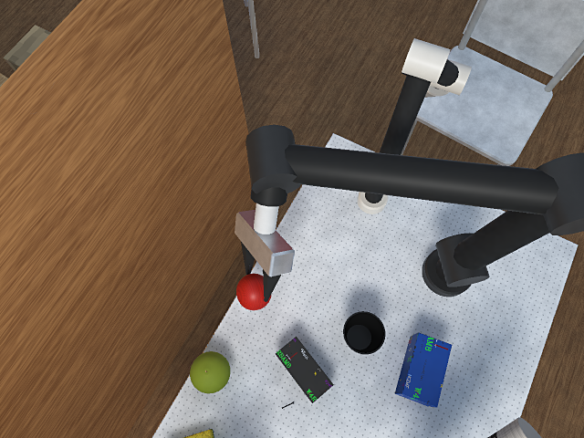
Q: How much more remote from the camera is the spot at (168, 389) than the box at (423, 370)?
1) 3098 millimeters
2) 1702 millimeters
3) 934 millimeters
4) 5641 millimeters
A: 3
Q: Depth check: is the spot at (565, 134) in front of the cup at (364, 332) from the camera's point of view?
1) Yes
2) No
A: 2
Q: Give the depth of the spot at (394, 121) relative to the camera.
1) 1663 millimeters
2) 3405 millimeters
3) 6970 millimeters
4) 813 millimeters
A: 4
